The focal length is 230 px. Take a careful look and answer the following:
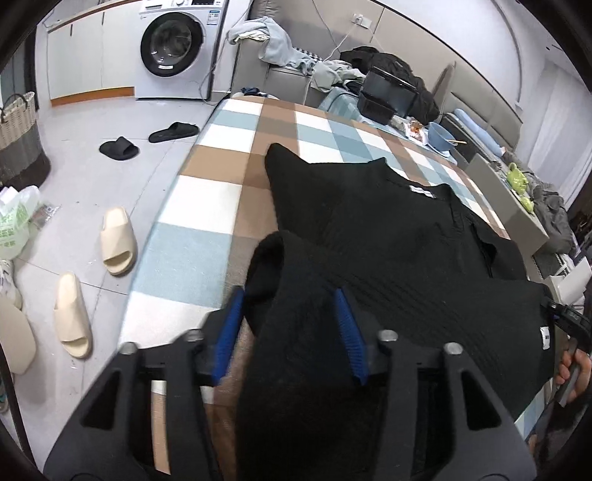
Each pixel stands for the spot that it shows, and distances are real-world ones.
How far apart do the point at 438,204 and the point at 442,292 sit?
19.1cm

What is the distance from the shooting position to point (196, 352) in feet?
0.220

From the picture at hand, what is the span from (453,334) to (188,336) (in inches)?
8.90

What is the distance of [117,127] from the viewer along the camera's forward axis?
3.303 feet

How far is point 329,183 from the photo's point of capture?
24.7cm

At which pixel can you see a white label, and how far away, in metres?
(422, 191), 0.348 metres

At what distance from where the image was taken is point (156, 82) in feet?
3.890

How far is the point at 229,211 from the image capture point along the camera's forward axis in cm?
20.4

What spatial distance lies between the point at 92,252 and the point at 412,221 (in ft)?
3.023

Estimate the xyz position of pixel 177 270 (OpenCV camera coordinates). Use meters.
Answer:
(-0.089, 0.024, 0.156)

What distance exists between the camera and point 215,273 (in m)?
0.165

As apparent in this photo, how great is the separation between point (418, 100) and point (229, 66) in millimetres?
1350

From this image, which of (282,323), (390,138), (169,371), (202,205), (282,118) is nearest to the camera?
(169,371)

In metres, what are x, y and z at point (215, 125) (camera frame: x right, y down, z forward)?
(-0.119, -0.169, 0.293)

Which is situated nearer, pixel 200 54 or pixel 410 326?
pixel 410 326

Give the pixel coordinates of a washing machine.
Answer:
(174,47)

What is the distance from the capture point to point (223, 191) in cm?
21.7

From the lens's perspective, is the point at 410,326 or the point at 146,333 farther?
the point at 410,326

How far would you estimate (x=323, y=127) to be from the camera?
0.386 m
